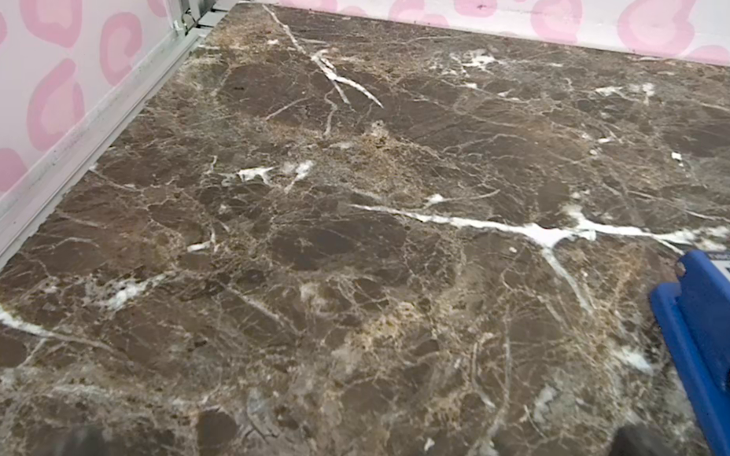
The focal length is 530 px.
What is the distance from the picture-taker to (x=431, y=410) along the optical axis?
219 millimetres

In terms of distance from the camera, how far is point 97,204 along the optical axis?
0.285 meters

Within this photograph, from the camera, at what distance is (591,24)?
0.426 metres

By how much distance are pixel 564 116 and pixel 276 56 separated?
20.9 centimetres

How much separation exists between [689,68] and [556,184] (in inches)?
6.96

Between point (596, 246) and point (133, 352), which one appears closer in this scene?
point (133, 352)

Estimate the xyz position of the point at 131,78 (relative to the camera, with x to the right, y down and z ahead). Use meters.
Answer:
(-0.199, -0.120, 0.433)

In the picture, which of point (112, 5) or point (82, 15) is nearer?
point (82, 15)

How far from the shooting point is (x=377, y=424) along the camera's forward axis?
216 millimetres

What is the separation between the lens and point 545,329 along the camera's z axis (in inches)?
9.59

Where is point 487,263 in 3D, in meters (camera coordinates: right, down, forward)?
(0.059, 0.015, 0.266)

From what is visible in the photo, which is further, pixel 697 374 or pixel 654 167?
pixel 654 167

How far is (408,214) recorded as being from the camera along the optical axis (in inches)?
11.27

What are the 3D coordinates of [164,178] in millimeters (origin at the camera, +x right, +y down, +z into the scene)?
(-115, -28, 299)

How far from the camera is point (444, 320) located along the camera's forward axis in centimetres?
24.6

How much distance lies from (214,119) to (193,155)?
0.111ft

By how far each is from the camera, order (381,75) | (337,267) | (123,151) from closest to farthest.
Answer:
1. (337,267)
2. (123,151)
3. (381,75)

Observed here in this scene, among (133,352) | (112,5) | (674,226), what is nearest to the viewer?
(133,352)

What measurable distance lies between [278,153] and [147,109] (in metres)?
0.099

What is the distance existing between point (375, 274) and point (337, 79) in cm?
16.3

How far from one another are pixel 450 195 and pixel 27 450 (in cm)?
21.6

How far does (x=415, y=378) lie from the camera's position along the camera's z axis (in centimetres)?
22.8

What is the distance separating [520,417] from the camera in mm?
218
